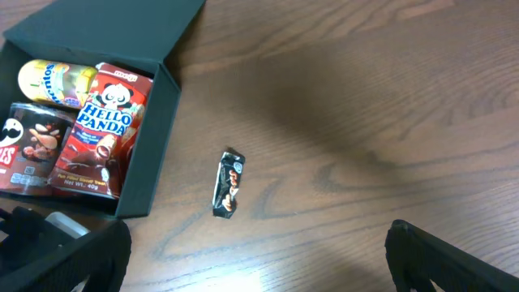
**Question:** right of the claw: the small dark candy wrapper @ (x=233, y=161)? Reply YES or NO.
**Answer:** NO

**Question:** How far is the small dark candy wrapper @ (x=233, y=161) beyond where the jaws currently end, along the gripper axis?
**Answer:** Approximately 23 centimeters

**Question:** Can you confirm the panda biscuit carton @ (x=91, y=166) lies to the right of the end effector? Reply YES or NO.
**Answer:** NO

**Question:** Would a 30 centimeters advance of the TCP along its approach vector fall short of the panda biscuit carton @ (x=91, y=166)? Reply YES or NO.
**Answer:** NO

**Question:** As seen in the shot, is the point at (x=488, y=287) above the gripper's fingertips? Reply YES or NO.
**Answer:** NO

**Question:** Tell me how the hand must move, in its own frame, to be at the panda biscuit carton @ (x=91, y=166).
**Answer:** Left by 17 centimeters / down by 6 centimeters / forward by 15 centimeters

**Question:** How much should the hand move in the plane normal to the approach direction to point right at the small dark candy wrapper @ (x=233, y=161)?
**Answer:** Left by 3 centimeters / down by 9 centimeters

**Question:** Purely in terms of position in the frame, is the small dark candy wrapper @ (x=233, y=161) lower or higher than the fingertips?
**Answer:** Higher

